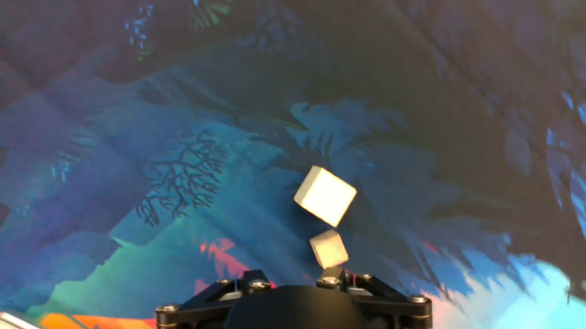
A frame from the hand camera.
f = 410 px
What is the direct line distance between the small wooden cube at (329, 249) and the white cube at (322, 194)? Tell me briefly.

roughly 4.4 centimetres

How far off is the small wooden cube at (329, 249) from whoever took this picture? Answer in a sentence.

The camera is 30.6 centimetres from the small wooden cube at (329, 249).

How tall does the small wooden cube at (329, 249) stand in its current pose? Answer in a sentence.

Its top is 2.0 centimetres up.

